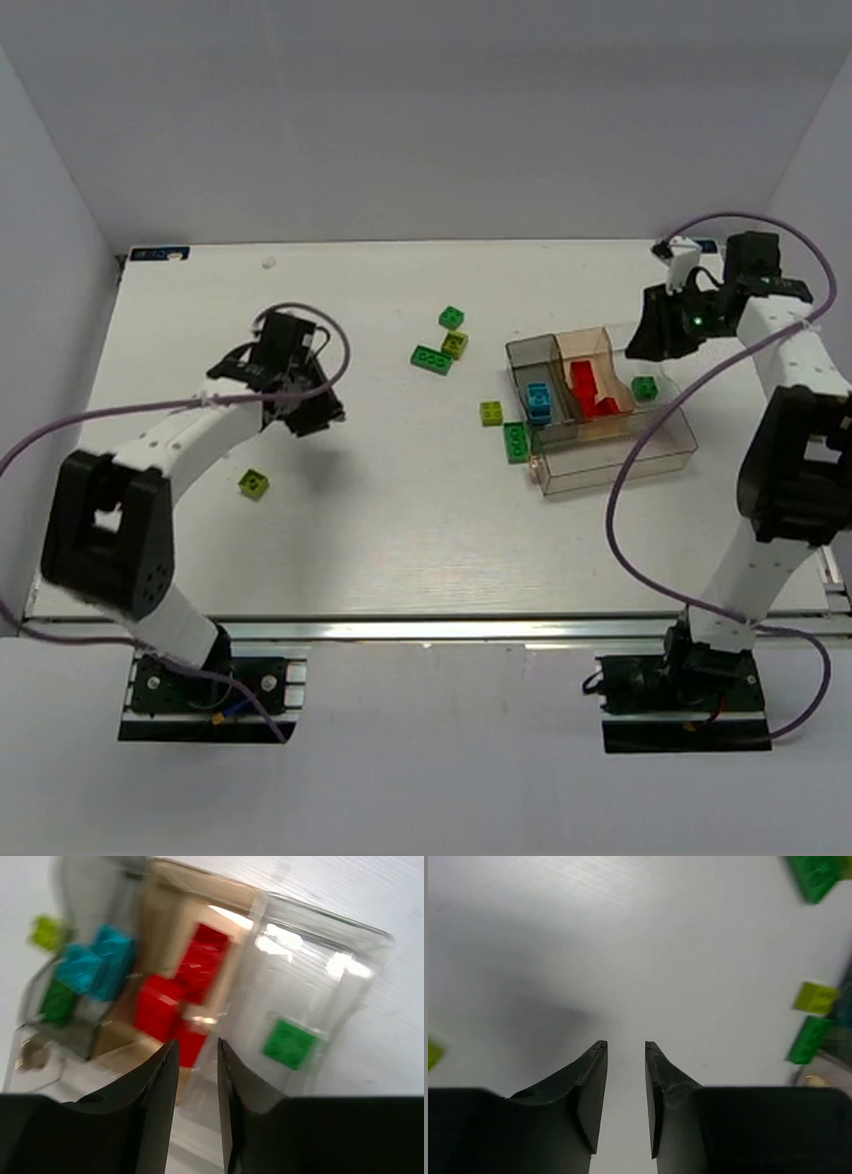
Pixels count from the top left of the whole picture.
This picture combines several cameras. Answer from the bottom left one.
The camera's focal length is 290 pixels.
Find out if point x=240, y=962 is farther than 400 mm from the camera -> Nope.
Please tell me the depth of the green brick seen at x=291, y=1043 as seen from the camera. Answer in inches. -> About 8.9 in.
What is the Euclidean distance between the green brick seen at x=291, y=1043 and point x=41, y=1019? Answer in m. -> About 0.218 m.
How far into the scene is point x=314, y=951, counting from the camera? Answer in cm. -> About 23.5 cm.
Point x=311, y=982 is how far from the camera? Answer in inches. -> About 9.4 in.
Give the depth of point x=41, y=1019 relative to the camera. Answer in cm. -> About 25.9 cm.
